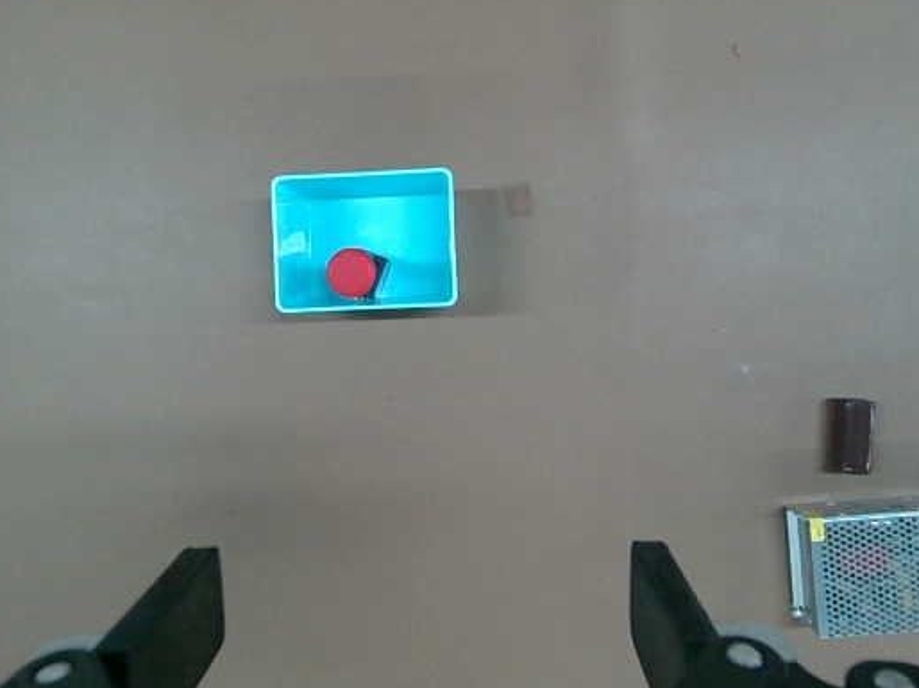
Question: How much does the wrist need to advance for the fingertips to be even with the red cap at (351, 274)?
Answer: That'd be 14.6in.

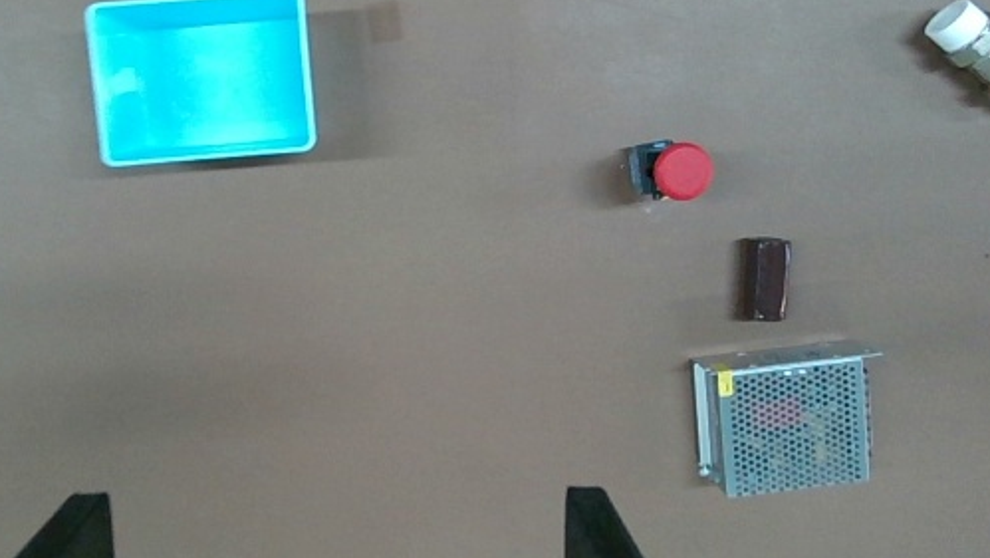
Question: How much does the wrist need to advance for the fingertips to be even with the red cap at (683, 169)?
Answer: That'd be 13.8in.

